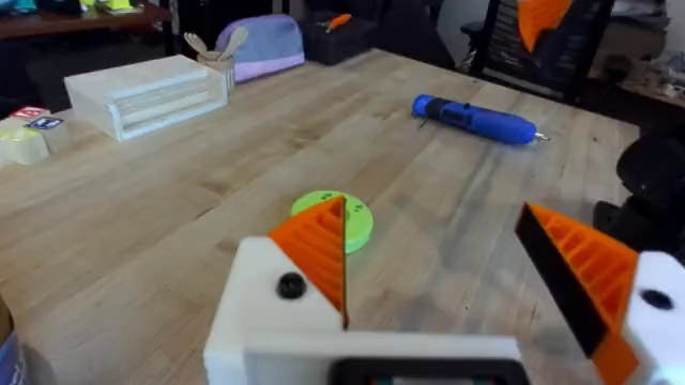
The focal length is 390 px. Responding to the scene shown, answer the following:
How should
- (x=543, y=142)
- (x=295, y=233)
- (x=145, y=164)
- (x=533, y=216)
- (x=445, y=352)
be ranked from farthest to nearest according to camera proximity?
(x=543, y=142)
(x=145, y=164)
(x=533, y=216)
(x=295, y=233)
(x=445, y=352)

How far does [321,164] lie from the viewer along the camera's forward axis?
0.54 meters

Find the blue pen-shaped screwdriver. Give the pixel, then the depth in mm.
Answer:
(474, 118), 663 mm

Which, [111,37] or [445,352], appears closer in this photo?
[445,352]

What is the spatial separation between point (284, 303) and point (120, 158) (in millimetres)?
477

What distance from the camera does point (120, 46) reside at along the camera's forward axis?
10.119 feet

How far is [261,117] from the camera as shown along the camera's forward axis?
634 mm

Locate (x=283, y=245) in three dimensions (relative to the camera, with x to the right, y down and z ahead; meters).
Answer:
(-0.019, 0.016, 0.130)

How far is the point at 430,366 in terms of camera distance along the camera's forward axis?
82 millimetres

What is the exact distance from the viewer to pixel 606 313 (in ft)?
0.37

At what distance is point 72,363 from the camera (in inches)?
11.14

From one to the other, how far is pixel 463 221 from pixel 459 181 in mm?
93

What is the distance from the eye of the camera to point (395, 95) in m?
0.78

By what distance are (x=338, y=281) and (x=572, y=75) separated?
170.2 cm

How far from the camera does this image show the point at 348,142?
60.1 centimetres

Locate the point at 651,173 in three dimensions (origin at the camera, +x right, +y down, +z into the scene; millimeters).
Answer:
(278, -20, 347)

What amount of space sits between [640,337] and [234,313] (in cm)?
10.2

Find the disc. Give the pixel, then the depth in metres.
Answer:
(359, 224), 0.414 metres

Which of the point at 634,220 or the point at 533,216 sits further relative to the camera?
the point at 634,220
